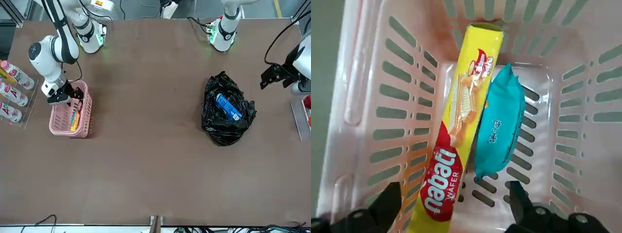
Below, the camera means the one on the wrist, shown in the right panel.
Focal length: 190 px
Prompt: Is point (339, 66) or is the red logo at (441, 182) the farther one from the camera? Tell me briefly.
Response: The red logo at (441, 182) is more distant.

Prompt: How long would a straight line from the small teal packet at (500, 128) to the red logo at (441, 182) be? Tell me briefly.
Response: Around 8.4 centimeters, point to point.

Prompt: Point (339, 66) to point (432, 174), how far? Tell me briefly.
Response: Estimated: 10.5 centimeters.

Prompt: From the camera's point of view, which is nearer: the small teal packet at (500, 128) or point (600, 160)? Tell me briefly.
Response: Should be point (600, 160).

